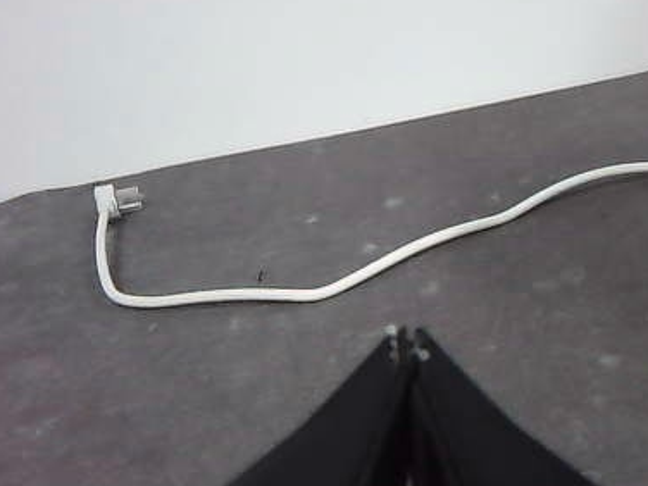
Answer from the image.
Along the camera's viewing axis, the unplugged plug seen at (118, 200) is 28.3 in out.
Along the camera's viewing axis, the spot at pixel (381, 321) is 17.7 in out.
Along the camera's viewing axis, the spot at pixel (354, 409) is 4.0 in out.
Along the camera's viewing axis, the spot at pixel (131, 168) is 32.2 in out.
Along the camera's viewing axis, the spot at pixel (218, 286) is 21.4 in out.
